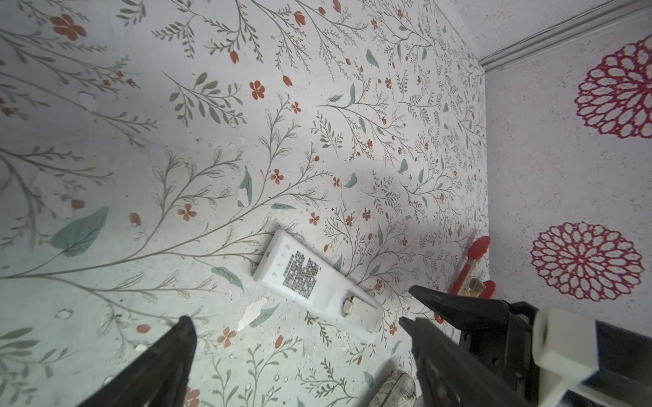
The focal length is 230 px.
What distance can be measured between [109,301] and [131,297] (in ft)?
0.04

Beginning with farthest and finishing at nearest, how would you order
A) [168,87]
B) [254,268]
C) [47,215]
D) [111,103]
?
[254,268] → [168,87] → [111,103] → [47,215]

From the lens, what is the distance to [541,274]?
59.1cm

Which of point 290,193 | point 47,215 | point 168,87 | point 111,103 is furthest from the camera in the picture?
point 290,193

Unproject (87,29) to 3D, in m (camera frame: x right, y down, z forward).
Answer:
(-0.142, -0.105, 0.147)

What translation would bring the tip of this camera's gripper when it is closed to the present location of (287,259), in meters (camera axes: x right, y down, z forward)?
(-0.018, -0.001, 0.116)

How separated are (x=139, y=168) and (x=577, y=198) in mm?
871

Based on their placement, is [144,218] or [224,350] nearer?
[144,218]

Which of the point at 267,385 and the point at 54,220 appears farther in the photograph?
the point at 267,385

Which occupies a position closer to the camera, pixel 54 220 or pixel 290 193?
pixel 54 220

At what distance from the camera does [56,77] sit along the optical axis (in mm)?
138

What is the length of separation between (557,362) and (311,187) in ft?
0.72

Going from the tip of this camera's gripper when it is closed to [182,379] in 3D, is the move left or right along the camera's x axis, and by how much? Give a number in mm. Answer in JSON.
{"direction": "left", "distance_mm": 44}

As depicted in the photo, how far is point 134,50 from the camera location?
6.39 inches

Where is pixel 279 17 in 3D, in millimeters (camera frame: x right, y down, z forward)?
(-28, -180, 239)

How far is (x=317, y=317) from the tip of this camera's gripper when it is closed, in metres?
0.17

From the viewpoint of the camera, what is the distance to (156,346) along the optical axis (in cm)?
7.6

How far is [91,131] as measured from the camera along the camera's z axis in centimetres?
14.7

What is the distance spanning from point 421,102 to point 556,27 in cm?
50.7

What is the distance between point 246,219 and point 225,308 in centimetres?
7.3

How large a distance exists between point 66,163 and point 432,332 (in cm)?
21.0

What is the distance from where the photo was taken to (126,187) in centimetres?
15.6

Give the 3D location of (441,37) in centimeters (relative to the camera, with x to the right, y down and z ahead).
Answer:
(29.4, -33.3, 49.4)

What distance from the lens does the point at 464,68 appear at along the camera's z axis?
57.4 cm

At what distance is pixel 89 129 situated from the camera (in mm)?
146

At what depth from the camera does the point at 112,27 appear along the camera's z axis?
0.15 meters

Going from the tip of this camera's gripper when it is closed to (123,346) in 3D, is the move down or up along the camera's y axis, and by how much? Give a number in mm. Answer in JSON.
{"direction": "down", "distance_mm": 40}
